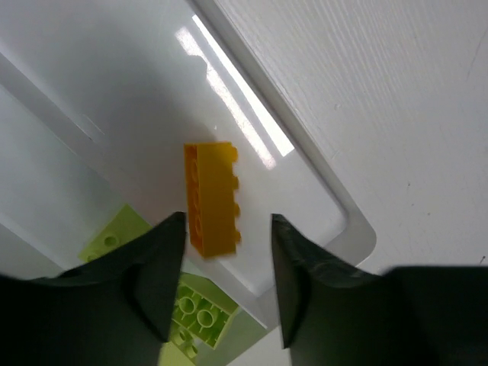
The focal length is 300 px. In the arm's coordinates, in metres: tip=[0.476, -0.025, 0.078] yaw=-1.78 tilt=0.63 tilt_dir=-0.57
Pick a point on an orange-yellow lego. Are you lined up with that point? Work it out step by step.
Orange-yellow lego: at (212, 182)
Spot straight below the gripper: (223, 212)
Error right in the picture: about -0.005 m
Error up in the picture: about 0.015 m
Picture right, in the arm's axes = (cos(yaw), sin(yaw)) = (cos(-1.78), sin(-1.78)) = (-0.208, -0.978)
Picture up, in the arm's axes = (-sin(yaw), cos(yaw)) = (0.978, -0.208)
Move = error right * picture right + error up * picture up = -0.005 * (-0.208, -0.978) + 0.015 * (0.978, -0.208) = (0.016, 0.002) m
Target = tip + move = (0.476, -0.025) + (0.016, 0.002) = (0.492, -0.023) m
Length of the move = sqrt(0.016^2 + 0.002^2) = 0.016 m
Lined up (within 0.02 m)? 0.016 < 0.02, so yes
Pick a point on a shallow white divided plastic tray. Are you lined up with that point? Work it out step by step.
Shallow white divided plastic tray: at (130, 80)
Spot straight below the gripper: (223, 212)
Error right in the picture: about -0.045 m
Error up in the picture: about 0.068 m
Picture right, in the arm's axes = (cos(yaw), sin(yaw)) = (cos(-1.78), sin(-1.78)) = (-0.208, -0.978)
Picture up, in the arm's axes = (-sin(yaw), cos(yaw)) = (0.978, -0.208)
Move = error right * picture right + error up * picture up = -0.045 * (-0.208, -0.978) + 0.068 * (0.978, -0.208) = (0.076, 0.030) m
Target = tip + move = (0.476, -0.025) + (0.076, 0.030) = (0.552, 0.005) m
Length of the move = sqrt(0.076^2 + 0.030^2) = 0.082 m
Lined up (within 0.02 m)? 0.082 >= 0.02, so no
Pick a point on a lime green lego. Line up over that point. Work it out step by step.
Lime green lego: at (206, 312)
Spot straight below the gripper: (223, 212)
Error right in the picture: about -0.009 m
Error up in the picture: about -0.088 m
Picture right, in the arm's axes = (cos(yaw), sin(yaw)) = (cos(-1.78), sin(-1.78)) = (-0.208, -0.978)
Picture up, in the arm's axes = (-sin(yaw), cos(yaw)) = (0.978, -0.208)
Move = error right * picture right + error up * picture up = -0.009 * (-0.208, -0.978) + (-0.088) * (0.978, -0.208) = (-0.084, 0.027) m
Target = tip + move = (0.476, -0.025) + (-0.084, 0.027) = (0.392, 0.002) m
Length of the move = sqrt((-0.084)^2 + 0.027^2) = 0.088 m
Lined up before moving (within 0.02 m)? 0.088 >= 0.02, so no
